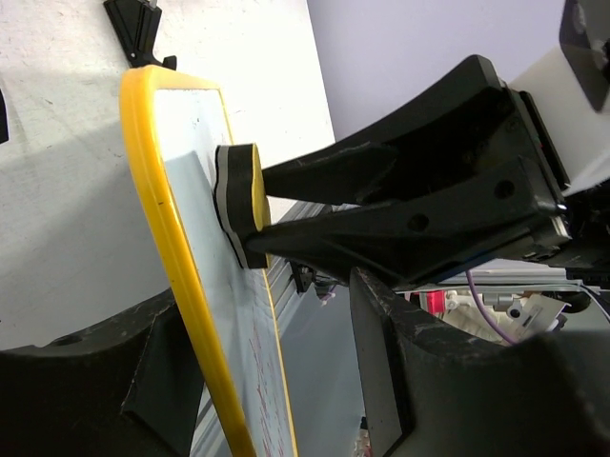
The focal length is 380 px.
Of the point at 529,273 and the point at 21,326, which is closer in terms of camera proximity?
the point at 21,326

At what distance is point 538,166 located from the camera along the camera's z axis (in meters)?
0.138

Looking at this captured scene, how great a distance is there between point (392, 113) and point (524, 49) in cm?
64.2

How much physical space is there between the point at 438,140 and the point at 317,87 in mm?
586

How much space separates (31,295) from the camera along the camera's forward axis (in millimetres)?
224

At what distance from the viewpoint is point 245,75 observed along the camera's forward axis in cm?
47.1

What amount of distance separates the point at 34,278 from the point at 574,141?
0.935ft

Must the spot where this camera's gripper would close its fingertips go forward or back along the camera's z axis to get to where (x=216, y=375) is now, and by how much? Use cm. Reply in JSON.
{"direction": "back", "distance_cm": 5.4}

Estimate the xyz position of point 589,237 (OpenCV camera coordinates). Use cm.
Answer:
(15.4, 0.3, 19.5)

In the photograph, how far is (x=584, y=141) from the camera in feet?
0.441

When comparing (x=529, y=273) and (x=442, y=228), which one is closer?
(x=442, y=228)

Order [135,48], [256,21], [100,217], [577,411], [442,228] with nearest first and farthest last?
[577,411] → [442,228] → [100,217] → [135,48] → [256,21]

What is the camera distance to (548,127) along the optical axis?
14.9 cm

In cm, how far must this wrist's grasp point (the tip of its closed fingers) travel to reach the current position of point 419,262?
6.8

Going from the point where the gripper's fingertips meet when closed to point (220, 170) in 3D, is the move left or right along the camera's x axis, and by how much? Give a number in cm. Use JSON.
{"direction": "left", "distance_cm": 2.8}

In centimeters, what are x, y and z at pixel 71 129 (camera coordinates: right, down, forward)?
(-15.5, -7.0, 25.3)

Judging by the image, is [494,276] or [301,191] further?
[494,276]

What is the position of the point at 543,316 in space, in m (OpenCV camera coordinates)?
(0.585, 0.201, 0.881)

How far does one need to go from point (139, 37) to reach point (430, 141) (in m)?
0.245

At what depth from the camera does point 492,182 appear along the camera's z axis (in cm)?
14.0

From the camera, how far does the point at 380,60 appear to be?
73.0 centimetres

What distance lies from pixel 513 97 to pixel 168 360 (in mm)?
162

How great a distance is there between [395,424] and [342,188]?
143mm

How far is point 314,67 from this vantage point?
70.5 cm

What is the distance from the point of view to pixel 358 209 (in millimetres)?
167

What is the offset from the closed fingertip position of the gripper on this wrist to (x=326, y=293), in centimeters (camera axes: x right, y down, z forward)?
(5.6, 9.2, 51.5)

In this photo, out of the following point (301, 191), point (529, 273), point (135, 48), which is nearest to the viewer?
point (301, 191)
